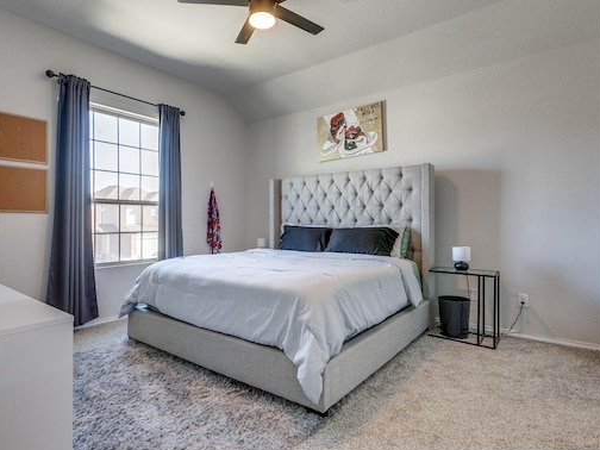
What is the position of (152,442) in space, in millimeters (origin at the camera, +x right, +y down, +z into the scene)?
(-748, 1096, 1676)

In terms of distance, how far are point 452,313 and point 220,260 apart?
2.22m

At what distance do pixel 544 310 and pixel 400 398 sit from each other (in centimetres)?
193

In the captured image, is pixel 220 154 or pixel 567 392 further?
pixel 220 154

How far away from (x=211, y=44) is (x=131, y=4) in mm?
874

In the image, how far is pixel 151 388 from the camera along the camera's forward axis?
7.15ft

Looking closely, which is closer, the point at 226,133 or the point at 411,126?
the point at 411,126

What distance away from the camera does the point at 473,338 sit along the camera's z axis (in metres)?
3.26

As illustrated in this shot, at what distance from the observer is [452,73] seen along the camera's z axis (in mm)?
3568

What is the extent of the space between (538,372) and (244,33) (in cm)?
343

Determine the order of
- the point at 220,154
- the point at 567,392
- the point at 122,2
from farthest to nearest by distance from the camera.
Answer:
the point at 220,154, the point at 122,2, the point at 567,392

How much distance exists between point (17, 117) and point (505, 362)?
464cm

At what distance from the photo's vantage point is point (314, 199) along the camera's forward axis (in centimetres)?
434

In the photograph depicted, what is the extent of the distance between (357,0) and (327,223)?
7.75 ft

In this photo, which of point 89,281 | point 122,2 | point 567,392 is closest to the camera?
point 567,392

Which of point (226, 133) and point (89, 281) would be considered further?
point (226, 133)

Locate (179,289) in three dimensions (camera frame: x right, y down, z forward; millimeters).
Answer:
(-950, 503, 2565)

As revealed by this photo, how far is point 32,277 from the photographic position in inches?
118

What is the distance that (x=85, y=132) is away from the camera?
3267 mm

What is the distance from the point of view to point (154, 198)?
4112 mm

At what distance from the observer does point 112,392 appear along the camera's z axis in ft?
6.97

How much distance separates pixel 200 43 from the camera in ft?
11.3

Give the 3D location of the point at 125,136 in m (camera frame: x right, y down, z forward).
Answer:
(-2.09, -1.06, 3.83)
